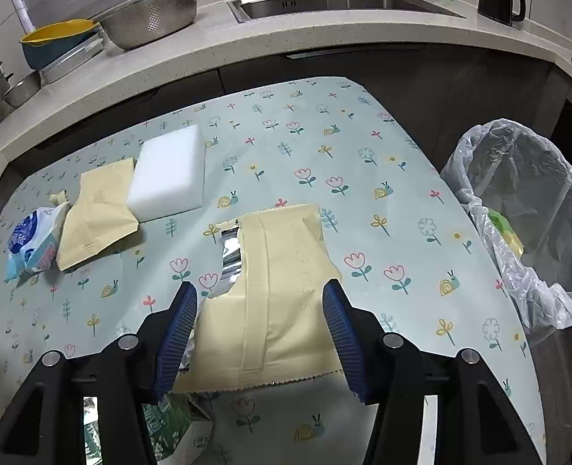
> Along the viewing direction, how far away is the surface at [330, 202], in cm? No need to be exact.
23 cm
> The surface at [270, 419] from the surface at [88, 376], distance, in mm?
120 mm
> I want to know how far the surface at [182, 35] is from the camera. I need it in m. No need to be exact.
0.43 m
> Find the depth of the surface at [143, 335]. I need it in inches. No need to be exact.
3 in
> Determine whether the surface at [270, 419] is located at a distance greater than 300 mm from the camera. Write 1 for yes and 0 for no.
0
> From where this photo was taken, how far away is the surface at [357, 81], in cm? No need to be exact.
46 cm
